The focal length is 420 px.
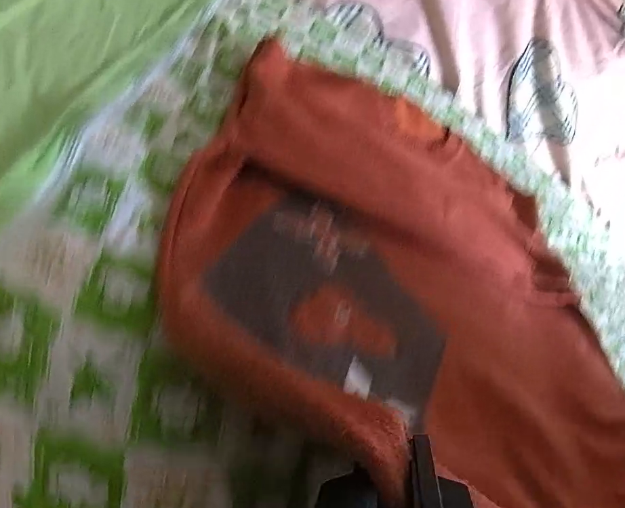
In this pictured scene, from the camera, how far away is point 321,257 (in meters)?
0.272

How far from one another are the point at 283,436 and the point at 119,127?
22.1 cm

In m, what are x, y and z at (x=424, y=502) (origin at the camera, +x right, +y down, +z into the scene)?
(0.022, 0.051, 0.073)

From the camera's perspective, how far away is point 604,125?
679 mm

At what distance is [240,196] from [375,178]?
133 mm

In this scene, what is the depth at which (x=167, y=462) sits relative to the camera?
14.5 centimetres

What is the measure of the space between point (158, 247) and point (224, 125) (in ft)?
0.444

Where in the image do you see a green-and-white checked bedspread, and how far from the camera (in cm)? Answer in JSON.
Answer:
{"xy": [64, 316], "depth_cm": 16.1}

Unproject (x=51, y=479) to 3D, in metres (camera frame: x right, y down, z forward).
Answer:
(-0.101, 0.073, 0.116)

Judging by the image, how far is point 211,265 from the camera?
219mm

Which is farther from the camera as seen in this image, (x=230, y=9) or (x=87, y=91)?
(x=230, y=9)

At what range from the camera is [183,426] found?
0.521 feet

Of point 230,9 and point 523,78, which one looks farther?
point 523,78

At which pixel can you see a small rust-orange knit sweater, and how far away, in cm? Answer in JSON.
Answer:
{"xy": [470, 262], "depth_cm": 38.5}

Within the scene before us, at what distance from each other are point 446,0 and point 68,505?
0.688m

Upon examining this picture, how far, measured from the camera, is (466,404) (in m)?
0.246

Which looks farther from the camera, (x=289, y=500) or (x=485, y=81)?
(x=485, y=81)

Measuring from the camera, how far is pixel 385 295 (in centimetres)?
28.0

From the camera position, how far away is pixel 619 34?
59.3 cm
